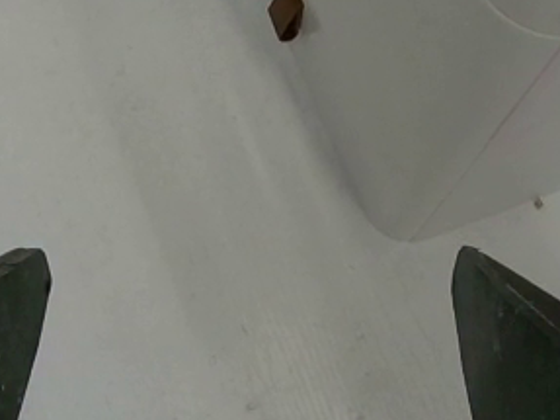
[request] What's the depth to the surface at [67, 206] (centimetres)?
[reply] Somewhere near 42.5 centimetres.
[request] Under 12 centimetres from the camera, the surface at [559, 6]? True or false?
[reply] false
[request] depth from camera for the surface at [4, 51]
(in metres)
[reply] Depth: 0.452 metres.
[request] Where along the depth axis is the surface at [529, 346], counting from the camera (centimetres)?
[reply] It's roughly 10.7 centimetres from the lens.
